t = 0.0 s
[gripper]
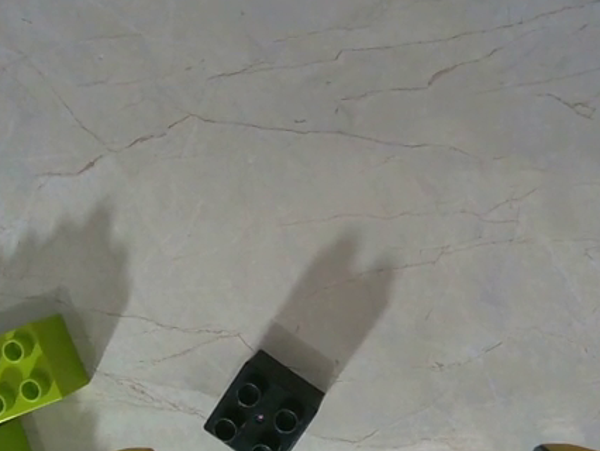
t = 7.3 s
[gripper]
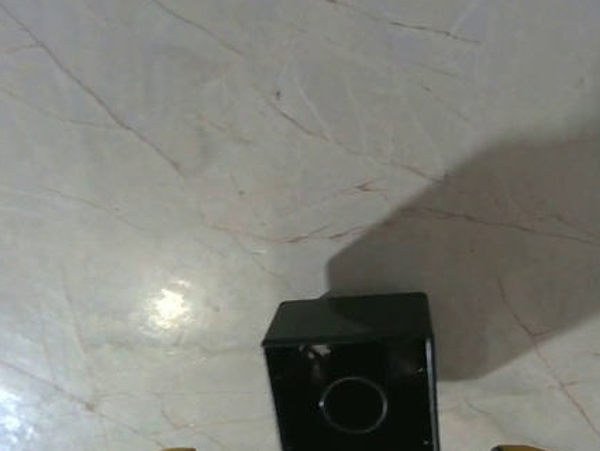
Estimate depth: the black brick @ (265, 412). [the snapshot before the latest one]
It's 7.7 inches away.
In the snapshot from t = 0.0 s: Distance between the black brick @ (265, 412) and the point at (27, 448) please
It comes to 4.4 inches.
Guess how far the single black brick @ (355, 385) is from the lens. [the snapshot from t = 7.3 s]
Its depth is about 4.0 inches.
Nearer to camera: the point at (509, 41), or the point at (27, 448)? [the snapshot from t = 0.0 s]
That's the point at (509, 41).
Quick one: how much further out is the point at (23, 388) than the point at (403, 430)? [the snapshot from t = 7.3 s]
It's 1.5 inches farther away.
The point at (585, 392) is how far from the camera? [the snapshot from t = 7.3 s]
Its depth is about 4.7 inches.
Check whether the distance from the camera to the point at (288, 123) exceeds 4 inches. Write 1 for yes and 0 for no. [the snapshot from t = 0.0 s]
1
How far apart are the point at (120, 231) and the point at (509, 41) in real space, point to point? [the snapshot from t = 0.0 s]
I'd say 6.4 inches.
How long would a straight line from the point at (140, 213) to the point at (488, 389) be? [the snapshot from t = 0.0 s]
Roughly 5.9 inches in a straight line.
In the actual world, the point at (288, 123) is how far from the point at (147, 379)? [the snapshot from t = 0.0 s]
About 4.6 inches apart.
